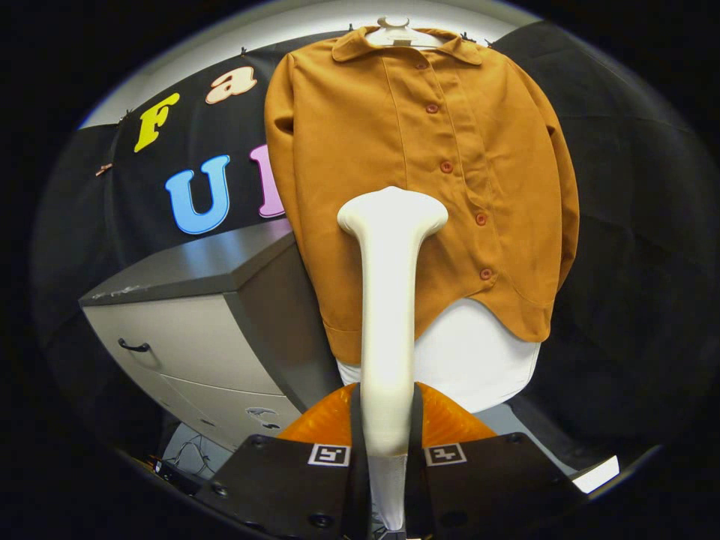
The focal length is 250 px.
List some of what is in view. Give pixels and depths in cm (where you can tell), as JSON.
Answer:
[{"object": "cream-white garment steamer", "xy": [389, 315]}, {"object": "mustard-brown button-up shirt", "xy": [443, 150], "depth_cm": 26.3}, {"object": "pale hanger", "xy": [394, 31]}, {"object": "grey cabinet", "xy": [203, 330], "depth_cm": 20.7}]

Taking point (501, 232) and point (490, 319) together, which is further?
point (490, 319)

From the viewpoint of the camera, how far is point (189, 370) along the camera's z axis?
10.22 inches

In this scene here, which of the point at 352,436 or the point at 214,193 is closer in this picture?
the point at 352,436

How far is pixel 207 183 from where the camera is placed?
755 millimetres

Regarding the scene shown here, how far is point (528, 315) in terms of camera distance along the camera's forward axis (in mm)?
301

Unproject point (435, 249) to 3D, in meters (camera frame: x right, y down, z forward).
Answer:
(0.094, -0.030, 0.297)

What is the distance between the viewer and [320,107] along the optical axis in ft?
0.837

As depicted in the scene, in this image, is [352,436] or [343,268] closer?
[352,436]

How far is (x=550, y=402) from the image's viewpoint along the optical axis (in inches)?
23.43

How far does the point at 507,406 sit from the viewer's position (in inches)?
32.91

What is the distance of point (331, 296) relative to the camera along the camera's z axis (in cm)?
32.3

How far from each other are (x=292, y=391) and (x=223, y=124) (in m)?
1.023

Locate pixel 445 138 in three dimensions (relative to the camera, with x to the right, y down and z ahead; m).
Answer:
(0.102, -0.195, 0.257)

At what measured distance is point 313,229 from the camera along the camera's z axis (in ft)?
0.981

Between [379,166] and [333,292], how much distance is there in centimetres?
19.3

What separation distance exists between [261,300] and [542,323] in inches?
15.56

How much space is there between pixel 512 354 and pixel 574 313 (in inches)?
17.73
